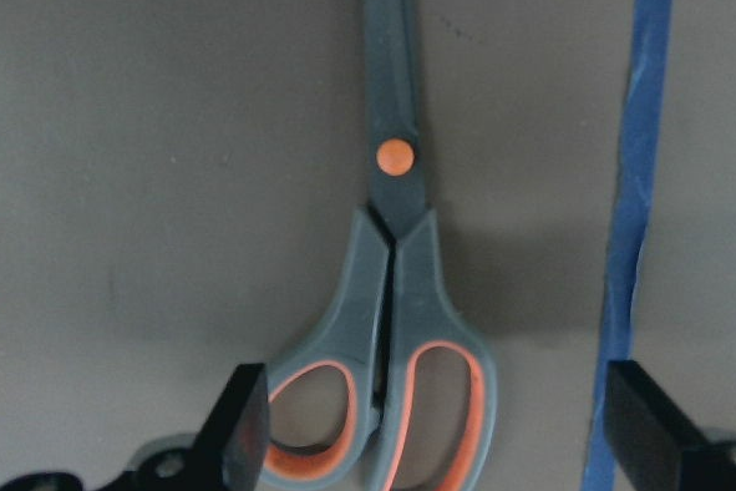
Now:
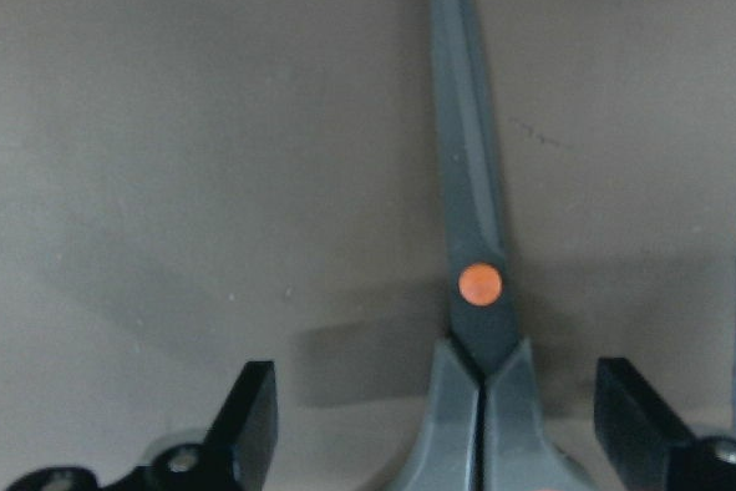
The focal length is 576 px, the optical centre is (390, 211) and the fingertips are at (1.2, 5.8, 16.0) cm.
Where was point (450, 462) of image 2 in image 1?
[361, 312]
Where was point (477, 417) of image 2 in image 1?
[386, 274]
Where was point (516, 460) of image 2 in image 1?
[417, 313]
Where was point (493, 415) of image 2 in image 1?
[400, 273]
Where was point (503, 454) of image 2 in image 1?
[407, 307]
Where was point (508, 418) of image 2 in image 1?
[413, 276]
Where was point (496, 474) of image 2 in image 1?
[399, 324]
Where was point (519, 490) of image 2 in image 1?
[419, 339]
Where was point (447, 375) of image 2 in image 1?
[363, 238]
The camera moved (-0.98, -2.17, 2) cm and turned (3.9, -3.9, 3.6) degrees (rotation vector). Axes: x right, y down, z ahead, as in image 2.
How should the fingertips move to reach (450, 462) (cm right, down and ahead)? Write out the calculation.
In image 1: (361, 312)
Lens distortion: small
Without the rotation = (361, 312) rotated by (-3.9, 3.9, -3.6) degrees = (408, 353)
Disparity in y = 353 - 462 = -109 px
Pixels from centre = 353 - 211 = 142 px
Depth = (focal length * move down - pixels from centre * move ahead) / disparity = (576 * (-2.17) - 142 * 2) / (-109) = (-1249.92 - 284) / (-109) = -1533.92 / (-109) = 14.1 cm
Right of the camera = (x - centre x) * depth / focal length = (450 - 390) * 14.1 / 576 = 1.5 cm
Down from the camera = (y - centre y) * depth / focal length = (462 - 211) * 14.1 / 576 = 6.1 cm
From the fingertips = (right, down, depth) - fingertips = (1.5, 6.1, 14.1) - (1.2, 5.8, 16.0) = (0.3, 0.3, -1.9) cm
Between the fingers? yes
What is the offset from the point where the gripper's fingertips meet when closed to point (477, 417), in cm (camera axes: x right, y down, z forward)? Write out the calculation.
In image 1: (386, 274)
Lens distortion: small
Without the rotation = (386, 274) rotated by (-3.9, 3.9, -3.6) degrees = (431, 313)
Disparity in y = 313 - 417 = -104 px
Pixels from centre = 313 - 211 = 102 px
Depth = (focal length * move down - pixels from centre * move ahead) / disparity = (576 * (-2.17) - 102 * 2) / (-104) = (-1249.92 - 204) / (-104) = -1453.92 / (-104) = 14.0 cm
Right of the camera = (x - centre x) * depth / focal length = (477 - 390) * 14.0 / 576 = 2.1 cm
Down from the camera = (y - centre y) * depth / focal length = (417 - 211) * 14.0 / 576 = 5.0 cm
From the fingertips = (right, down, depth) - fingertips = (2.1, 5.0, 14.0) - (1.2, 5.8, 16.0) = (0.9, -0.8, -2.0) cm
Between the fingers? maybe
